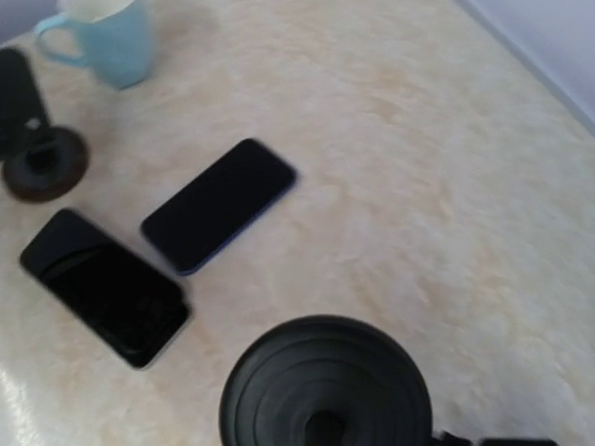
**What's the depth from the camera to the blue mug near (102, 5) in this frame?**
53.7 centimetres.

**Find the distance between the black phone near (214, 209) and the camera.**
49.7 centimetres.

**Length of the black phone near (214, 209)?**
14.4 centimetres.

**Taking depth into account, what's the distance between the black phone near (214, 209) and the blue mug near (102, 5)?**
25.0 centimetres.

